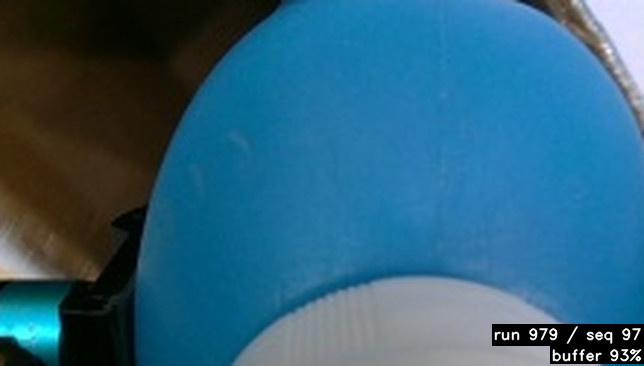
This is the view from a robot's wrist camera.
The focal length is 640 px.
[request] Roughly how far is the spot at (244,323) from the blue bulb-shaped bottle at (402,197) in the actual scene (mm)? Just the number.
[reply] 26
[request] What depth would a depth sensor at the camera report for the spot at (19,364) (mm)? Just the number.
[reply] 81
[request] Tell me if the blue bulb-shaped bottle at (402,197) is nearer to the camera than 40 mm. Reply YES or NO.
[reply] NO.
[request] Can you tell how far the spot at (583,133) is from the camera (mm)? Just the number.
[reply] 91
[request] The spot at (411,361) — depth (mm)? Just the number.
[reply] 62
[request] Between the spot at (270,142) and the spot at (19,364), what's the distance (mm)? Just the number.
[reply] 45
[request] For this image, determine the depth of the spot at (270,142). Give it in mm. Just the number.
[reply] 87
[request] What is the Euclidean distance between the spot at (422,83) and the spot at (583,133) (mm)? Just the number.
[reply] 24
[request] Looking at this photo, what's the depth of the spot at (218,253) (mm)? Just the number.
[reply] 86
